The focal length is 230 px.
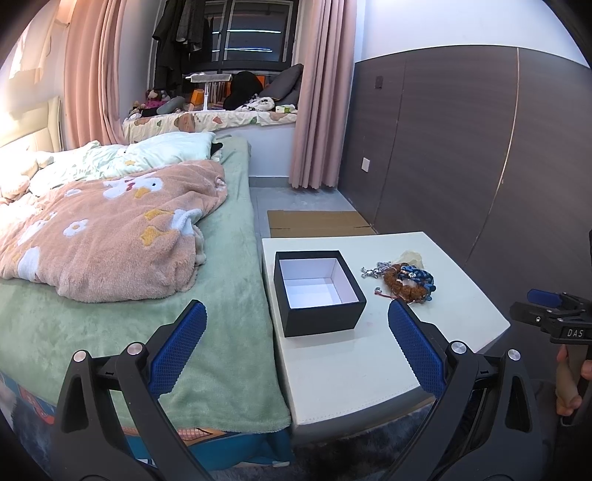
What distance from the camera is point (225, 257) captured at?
423 mm

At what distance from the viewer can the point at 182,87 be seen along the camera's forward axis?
194.0 cm

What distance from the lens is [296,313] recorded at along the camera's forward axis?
0.26m

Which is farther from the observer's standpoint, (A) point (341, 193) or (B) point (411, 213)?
(A) point (341, 193)

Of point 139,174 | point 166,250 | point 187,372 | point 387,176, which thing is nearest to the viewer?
point 187,372

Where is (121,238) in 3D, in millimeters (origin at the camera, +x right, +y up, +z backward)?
(-290, -2, -297)

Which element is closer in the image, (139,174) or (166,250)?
(166,250)

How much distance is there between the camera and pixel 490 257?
62.0 cm

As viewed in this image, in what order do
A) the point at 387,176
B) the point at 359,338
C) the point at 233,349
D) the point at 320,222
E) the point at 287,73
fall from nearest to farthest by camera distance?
the point at 233,349
the point at 359,338
the point at 387,176
the point at 320,222
the point at 287,73

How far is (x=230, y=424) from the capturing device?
0.570 ft

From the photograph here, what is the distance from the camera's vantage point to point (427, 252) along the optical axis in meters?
0.49

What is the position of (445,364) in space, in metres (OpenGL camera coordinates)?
(0.052, -0.045, -0.058)

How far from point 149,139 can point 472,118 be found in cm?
148.5

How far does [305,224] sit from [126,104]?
2061mm

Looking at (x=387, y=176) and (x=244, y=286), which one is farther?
(x=387, y=176)

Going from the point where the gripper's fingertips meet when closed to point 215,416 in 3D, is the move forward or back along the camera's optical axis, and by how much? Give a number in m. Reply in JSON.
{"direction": "forward", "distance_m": 0.047}

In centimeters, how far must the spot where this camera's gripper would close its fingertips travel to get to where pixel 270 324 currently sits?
20.8

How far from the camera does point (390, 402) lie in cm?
22.0

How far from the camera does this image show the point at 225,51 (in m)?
1.92

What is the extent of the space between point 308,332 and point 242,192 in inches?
21.57

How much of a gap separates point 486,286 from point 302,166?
5.056 ft

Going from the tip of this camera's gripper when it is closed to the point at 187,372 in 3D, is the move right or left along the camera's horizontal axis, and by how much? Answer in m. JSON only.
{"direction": "left", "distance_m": 0.131}

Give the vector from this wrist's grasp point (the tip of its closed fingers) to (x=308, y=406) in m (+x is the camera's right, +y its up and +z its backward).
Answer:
(0.014, -0.156, -0.073)

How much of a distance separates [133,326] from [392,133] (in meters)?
1.48

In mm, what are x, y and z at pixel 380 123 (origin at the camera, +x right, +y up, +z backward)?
(562, 760, -1311)

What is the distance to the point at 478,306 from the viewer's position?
338mm

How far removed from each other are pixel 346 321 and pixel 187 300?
24.2cm
